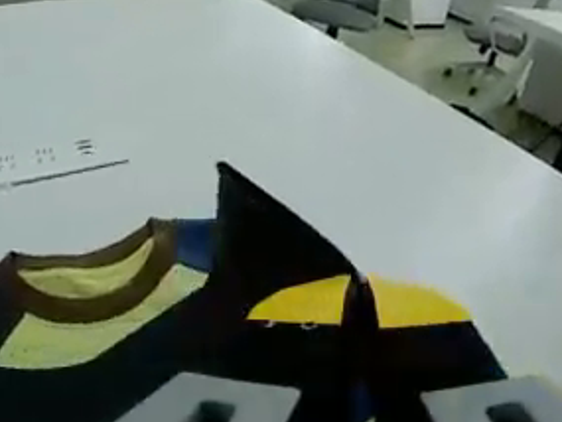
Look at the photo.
<question>How much distance lies between point (119,318) and the dark point at (279,243), point to point in inches?</question>
<answer>Approximately 6.0 inches</answer>
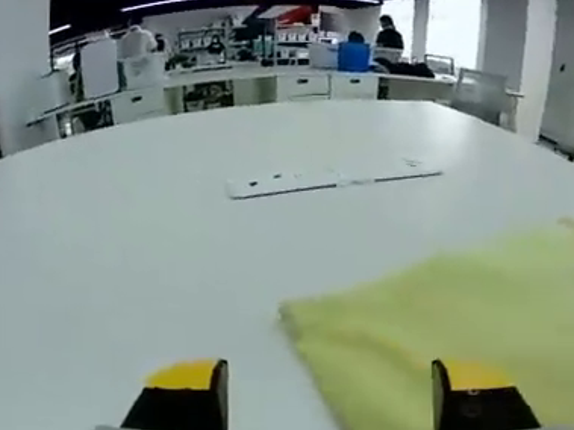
<question>How much distance lies between the folded yellow garment at (502,327) and the white table at (56,265), point to point in inches?</question>
<answer>Approximately 15.5 inches</answer>
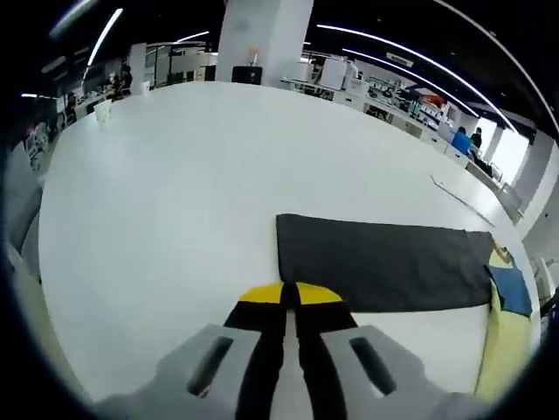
<question>How much distance lies between point (293,147) and the dark grey sleeve at (376,262), point to point in inches?</question>
<answer>Approximately 9.6 inches</answer>
